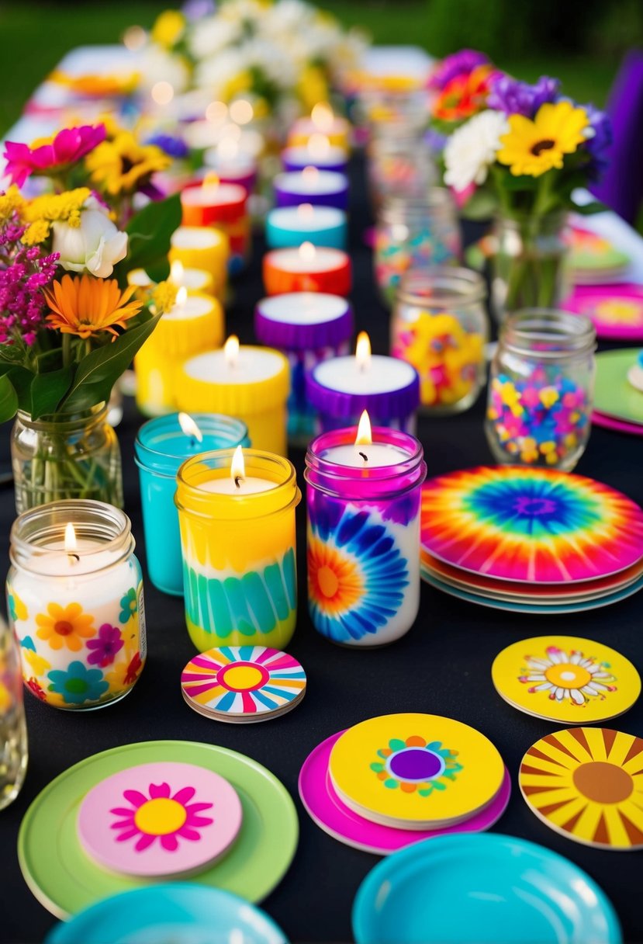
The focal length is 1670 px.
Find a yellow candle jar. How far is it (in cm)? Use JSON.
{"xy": [239, 547], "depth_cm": 105.8}
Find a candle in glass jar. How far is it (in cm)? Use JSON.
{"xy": [363, 533], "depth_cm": 108.4}
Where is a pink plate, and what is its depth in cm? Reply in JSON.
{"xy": [365, 829], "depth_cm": 94.9}
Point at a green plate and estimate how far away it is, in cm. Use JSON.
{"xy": [93, 883], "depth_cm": 91.1}
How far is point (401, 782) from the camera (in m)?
0.97
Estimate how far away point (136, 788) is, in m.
0.96
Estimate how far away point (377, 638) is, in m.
1.11
